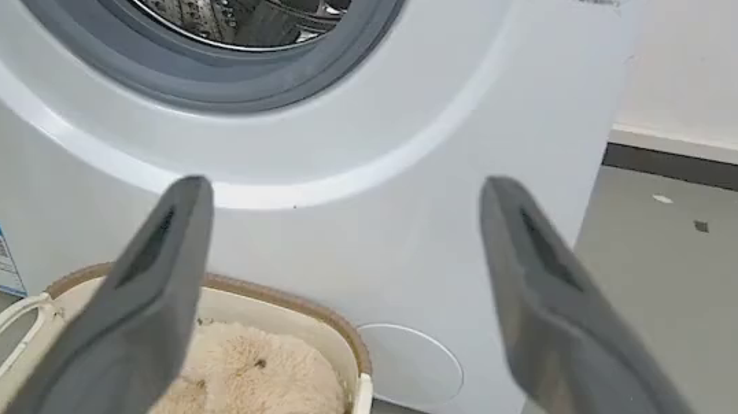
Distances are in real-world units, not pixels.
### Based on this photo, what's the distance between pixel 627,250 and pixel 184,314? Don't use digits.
eighty-six centimetres

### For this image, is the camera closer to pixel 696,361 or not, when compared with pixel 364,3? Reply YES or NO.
NO

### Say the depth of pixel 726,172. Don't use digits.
ninety-five centimetres

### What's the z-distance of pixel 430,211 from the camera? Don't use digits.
forty-nine centimetres

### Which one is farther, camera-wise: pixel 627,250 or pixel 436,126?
pixel 627,250

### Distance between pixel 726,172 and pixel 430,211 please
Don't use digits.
sixty-four centimetres

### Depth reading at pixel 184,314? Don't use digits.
nine centimetres

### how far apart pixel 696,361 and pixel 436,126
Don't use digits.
forty-seven centimetres

